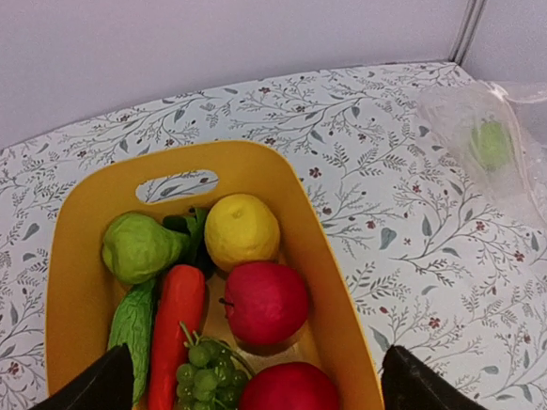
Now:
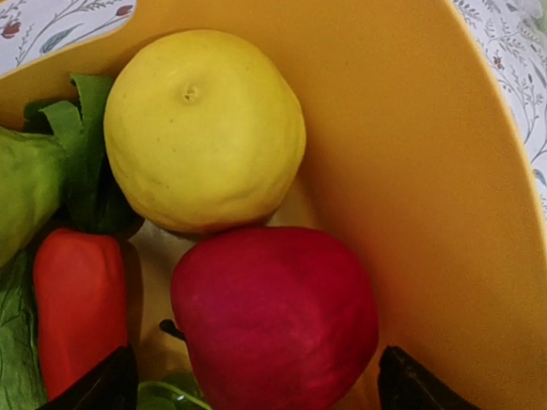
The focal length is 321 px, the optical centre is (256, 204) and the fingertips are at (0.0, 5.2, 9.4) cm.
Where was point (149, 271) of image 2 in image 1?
[213, 295]
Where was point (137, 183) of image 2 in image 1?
[218, 242]
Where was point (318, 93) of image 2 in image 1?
[283, 217]
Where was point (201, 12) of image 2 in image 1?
[241, 186]
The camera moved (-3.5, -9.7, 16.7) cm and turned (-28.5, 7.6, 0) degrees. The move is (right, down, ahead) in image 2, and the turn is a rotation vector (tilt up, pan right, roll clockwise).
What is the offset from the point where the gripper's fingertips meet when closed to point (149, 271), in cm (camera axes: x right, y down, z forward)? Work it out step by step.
Same point in image 1: (213, 295)
Lens distortion: small
Corrected for the turn = (213, 295) rotated by (28.5, -7.6, 0) degrees = (169, 132)
Disparity in y = 132 - 271 = -139 px
Pixels from centre = 132 - 204 = -72 px
Depth = (focal length * move down - pixels from centre * move ahead) / disparity = (321 * (-9.7) - (-72) * 16.7) / (-139) = (-3113.7 - (-1202.4)) / (-139) = -1911.3 / (-139) = 13.8 cm
Right of the camera: about -4.8 cm
Down from the camera: about 3.0 cm
Offset = (right, down, depth) - fingertips = (-4.8, 3.0, 13.8) - (0.0, 5.2, 9.4) = (-4.8, -2.2, 4.4) cm
Would the fingertips close on that exact spot? no
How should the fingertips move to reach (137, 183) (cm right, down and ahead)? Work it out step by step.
Same point in image 1: (218, 242)
Lens distortion: small
Corrected for the turn = (218, 242) rotated by (28.5, -7.6, 0) degrees = (169, 74)
Disparity in y = 74 - 183 = -109 px
Pixels from centre = 74 - 204 = -130 px
Depth = (focal length * move down - pixels from centre * move ahead) / disparity = (321 * (-9.7) - (-130) * 16.7) / (-109) = (-3113.7 - (-2171)) / (-109) = -942.7 / (-109) = 8.6 cm
Right of the camera: about -3.4 cm
Down from the camera: about -0.6 cm
Offset = (right, down, depth) - fingertips = (-3.4, -0.6, 8.6) - (0.0, 5.2, 9.4) = (-3.4, -5.8, -0.8) cm
Would the fingertips close on that exact spot? no
